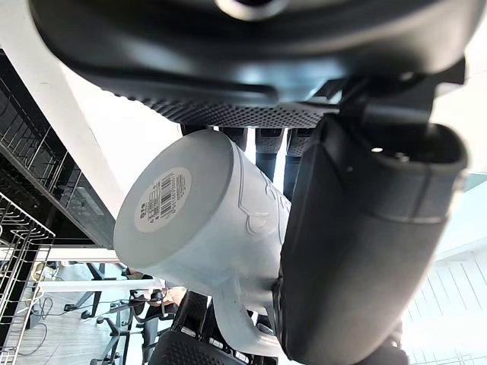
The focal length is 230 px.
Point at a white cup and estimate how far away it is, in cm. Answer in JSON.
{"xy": [202, 220], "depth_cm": 8.1}
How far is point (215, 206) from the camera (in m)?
0.08
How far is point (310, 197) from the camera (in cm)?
6.1
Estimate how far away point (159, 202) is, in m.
0.10
